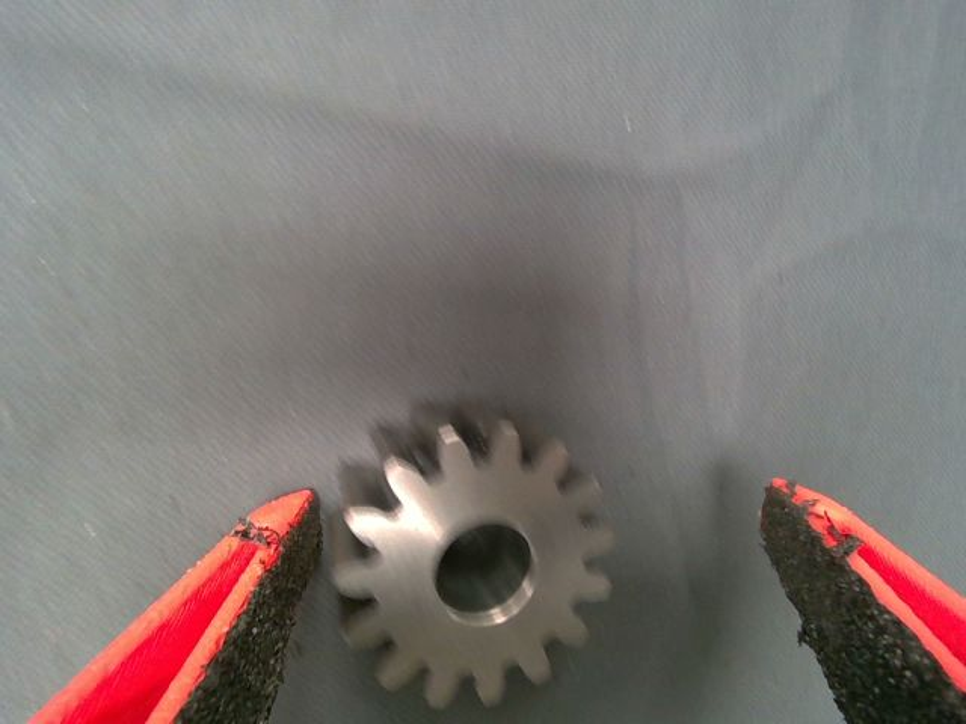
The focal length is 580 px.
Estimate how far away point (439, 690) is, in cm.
8.7
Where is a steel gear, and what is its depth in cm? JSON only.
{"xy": [438, 516], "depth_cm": 8.8}
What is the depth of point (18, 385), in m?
0.087
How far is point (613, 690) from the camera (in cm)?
12.1
